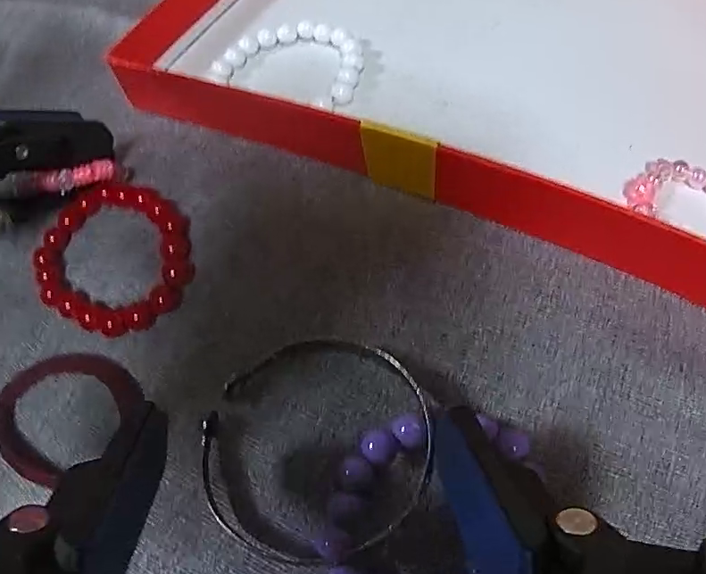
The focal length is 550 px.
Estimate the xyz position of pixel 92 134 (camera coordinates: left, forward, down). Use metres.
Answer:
(0.094, 0.177, -0.055)

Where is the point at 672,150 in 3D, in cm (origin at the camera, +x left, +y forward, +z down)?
(-12.2, 17.8, -5.0)

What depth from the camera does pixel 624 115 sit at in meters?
0.187

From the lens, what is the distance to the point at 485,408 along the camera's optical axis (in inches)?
5.69

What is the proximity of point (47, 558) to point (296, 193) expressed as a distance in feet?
0.467

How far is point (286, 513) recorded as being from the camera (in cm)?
13.4

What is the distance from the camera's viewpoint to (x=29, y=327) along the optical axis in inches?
6.56

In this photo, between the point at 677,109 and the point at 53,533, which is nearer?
the point at 53,533

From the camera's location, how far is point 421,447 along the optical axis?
0.141 m

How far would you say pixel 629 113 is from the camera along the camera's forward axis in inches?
7.36

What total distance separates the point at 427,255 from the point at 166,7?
0.166 meters

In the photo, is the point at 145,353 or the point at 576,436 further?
the point at 145,353

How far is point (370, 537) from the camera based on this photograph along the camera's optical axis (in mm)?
130

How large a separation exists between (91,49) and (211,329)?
0.624ft

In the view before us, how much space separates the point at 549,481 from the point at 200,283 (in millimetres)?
119

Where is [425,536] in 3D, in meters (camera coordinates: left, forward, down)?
(-0.019, 0.129, 0.063)

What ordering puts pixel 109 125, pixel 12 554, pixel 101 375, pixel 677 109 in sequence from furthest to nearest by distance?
pixel 109 125 → pixel 677 109 → pixel 101 375 → pixel 12 554

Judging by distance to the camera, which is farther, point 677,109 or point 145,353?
point 677,109

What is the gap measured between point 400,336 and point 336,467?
0.041 meters

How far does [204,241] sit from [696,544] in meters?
0.179

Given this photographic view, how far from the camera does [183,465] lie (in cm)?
14.2

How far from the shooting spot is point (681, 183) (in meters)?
0.168

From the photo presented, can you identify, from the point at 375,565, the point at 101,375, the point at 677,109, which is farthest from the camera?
the point at 677,109
